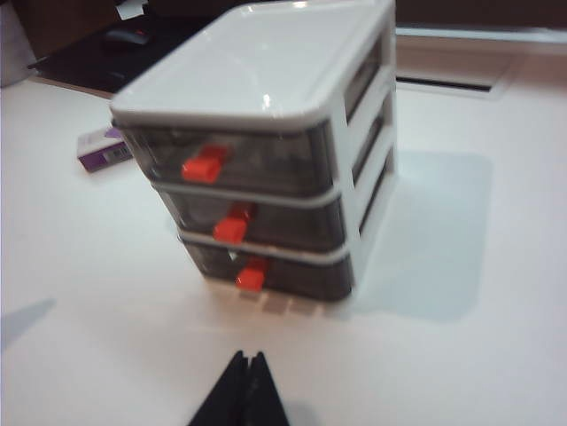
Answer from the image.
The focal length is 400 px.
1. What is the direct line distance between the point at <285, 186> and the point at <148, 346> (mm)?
Approx. 164 millimeters
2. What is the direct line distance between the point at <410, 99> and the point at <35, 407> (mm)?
Approx. 462 millimeters
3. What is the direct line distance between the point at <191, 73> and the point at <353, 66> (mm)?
Approx. 101 millimeters
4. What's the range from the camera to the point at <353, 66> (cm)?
Approx. 22 centimeters
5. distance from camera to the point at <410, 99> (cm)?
Approx. 48 centimeters
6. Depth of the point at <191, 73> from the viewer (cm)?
Approx. 25 centimeters
